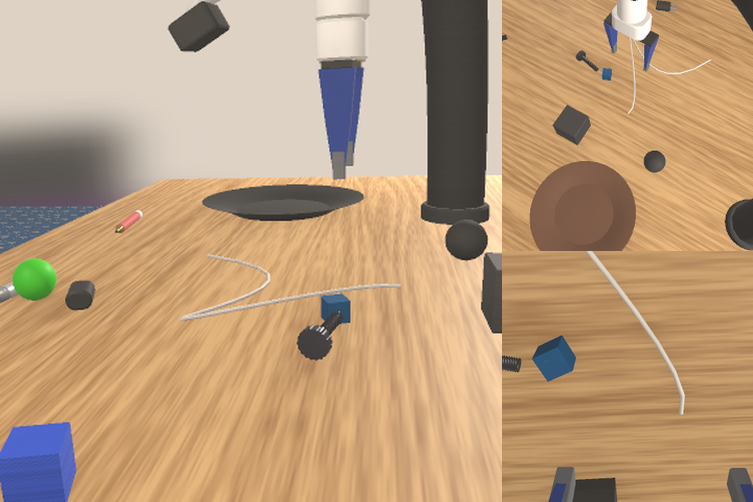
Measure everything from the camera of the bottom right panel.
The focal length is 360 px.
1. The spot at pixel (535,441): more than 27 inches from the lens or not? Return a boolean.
false
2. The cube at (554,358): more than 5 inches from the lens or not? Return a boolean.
true
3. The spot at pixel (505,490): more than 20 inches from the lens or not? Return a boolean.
false
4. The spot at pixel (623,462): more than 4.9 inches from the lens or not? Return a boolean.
true
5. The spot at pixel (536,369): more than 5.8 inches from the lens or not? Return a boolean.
true
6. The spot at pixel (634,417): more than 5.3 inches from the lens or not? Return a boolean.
true
